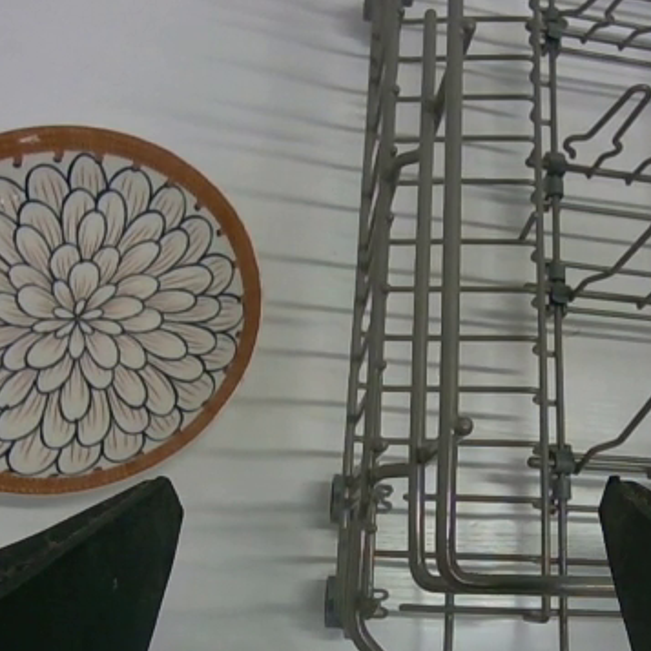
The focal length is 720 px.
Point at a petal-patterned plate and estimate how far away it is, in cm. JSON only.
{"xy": [50, 309], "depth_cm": 39.1}
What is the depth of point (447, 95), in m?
0.198
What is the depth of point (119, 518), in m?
0.119
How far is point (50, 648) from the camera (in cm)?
9.7
